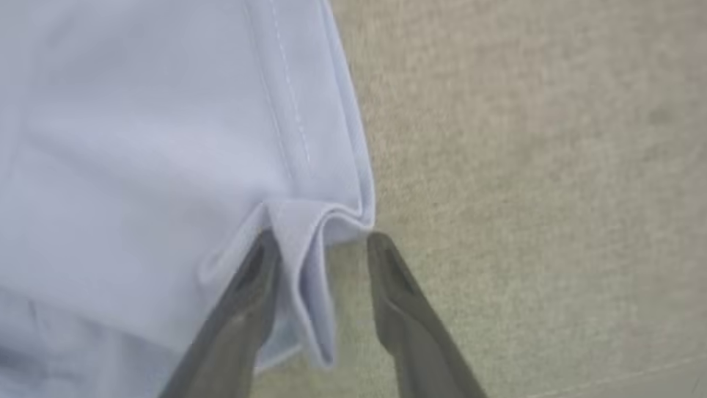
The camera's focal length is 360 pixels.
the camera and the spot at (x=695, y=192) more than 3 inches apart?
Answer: Yes
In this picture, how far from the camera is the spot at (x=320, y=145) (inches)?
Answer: 4.1 inches
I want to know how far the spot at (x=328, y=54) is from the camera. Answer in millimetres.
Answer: 102 millimetres
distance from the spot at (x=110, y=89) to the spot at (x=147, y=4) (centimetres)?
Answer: 2.7 centimetres
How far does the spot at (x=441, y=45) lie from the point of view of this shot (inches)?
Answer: 4.2 inches
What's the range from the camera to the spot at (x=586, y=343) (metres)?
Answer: 0.119 metres
